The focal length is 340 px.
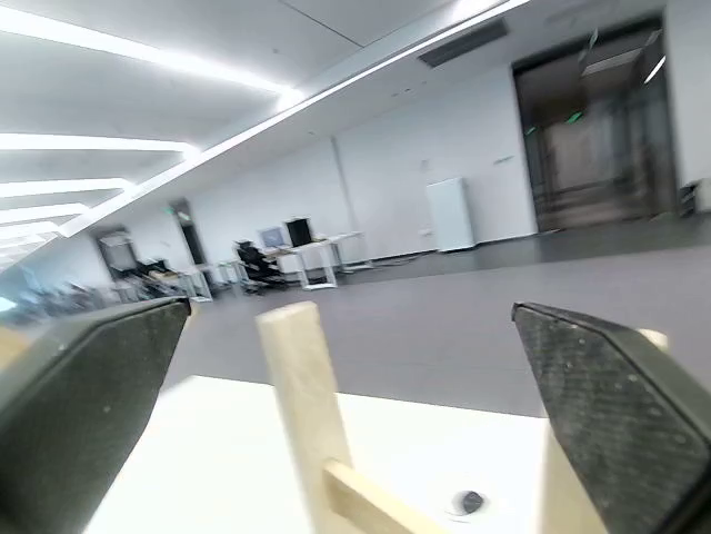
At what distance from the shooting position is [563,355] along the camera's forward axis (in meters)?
0.07

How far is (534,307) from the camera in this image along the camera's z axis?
83 mm

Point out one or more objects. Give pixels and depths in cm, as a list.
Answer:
- straight leg (296, 411): 19.3 cm

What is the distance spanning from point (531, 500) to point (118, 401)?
346mm

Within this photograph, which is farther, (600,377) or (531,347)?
(531,347)

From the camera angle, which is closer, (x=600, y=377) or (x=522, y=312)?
(x=600, y=377)

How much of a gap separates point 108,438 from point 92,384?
0.039 feet

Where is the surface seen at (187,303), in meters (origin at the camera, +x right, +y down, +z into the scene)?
(-0.046, 0.005, 0.094)

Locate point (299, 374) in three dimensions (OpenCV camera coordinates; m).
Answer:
(-0.032, 0.052, 0.198)

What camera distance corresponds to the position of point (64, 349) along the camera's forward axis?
0.185ft

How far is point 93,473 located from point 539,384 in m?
0.09

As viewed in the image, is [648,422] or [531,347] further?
[531,347]

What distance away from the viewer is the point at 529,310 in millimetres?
85

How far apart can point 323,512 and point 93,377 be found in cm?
17.3

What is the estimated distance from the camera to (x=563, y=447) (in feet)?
0.24

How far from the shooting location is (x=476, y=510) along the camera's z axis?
299 millimetres

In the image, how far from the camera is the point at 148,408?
0.251 ft

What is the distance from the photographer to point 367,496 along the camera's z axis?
17.0 centimetres
